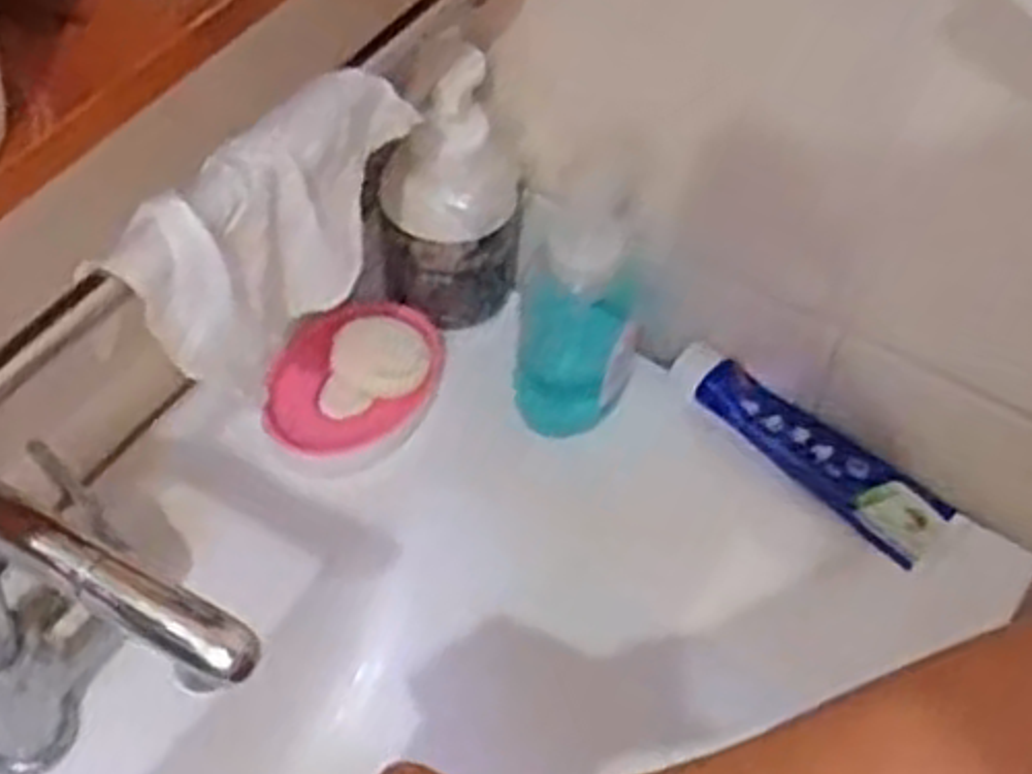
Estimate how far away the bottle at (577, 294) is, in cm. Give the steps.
Endpoints: (589, 180), (570, 439)
Physical size ≈ 14.9 cm
Size in pixels = √((589 − 570)² + (439 − 180)²) = 260 px
Focal length ≈ 1410 px
Depth = focal length × physical size ÷ size in pixels = 1410 × 14.9 ÷ 260 = 80.8 cm
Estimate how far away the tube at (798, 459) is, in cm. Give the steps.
Endpoints: (680, 357), (935, 544)
Physical size ≈ 18.8 cm
Size in pixels = √((935 − 680)² + (544 − 357)²) = 316 px
Depth = focal length × physical size ÷ size in pixels = 1410 × 18.8 ÷ 316 = 83.9 cm
